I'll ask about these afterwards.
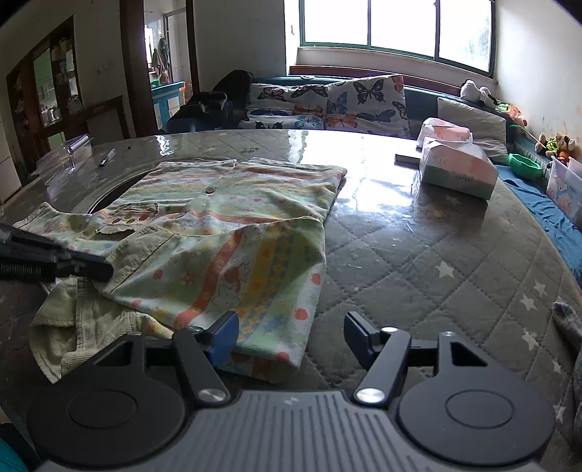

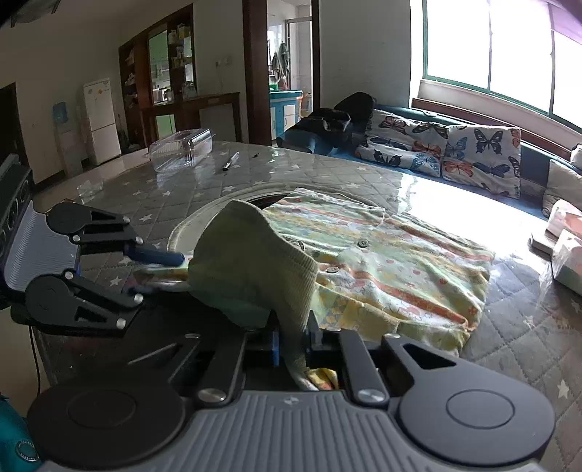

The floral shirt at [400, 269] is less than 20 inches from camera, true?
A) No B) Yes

B

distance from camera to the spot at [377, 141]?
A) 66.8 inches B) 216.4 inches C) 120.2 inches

A

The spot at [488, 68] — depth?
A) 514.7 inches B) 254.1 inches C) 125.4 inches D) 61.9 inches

D

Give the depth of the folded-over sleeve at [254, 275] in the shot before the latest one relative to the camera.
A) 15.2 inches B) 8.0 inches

B

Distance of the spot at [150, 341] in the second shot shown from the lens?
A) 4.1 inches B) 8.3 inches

B

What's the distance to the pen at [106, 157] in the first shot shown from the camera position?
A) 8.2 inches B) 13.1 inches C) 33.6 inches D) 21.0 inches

D

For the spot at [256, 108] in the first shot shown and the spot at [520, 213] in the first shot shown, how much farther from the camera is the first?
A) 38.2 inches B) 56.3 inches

B

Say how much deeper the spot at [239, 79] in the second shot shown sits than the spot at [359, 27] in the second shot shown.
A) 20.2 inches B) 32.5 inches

B

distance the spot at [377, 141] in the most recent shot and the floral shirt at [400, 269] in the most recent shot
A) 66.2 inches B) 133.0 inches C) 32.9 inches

A

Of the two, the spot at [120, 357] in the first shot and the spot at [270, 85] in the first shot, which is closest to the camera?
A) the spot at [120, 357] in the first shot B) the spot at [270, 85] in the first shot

A

